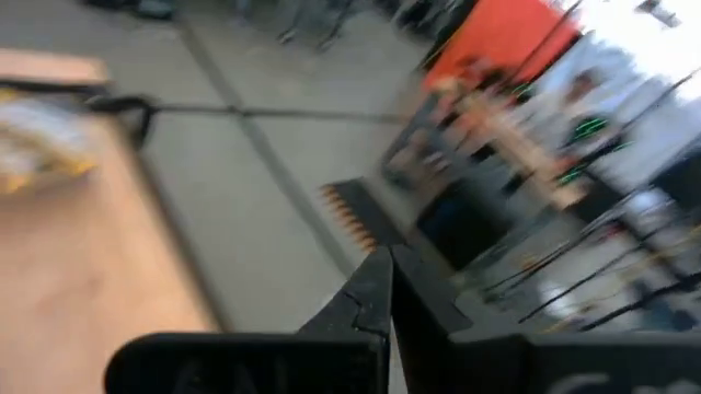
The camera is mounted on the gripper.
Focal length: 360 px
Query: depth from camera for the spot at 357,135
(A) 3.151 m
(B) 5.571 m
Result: (A) 3.151 m
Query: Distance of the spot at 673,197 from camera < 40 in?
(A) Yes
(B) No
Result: (B) No
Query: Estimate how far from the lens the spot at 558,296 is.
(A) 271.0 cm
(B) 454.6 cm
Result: (A) 271.0 cm
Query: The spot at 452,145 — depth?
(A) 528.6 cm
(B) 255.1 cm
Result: (B) 255.1 cm
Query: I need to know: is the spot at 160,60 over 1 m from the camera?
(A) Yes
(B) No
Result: (A) Yes
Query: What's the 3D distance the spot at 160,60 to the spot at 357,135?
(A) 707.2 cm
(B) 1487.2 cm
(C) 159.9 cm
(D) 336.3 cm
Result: (C) 159.9 cm
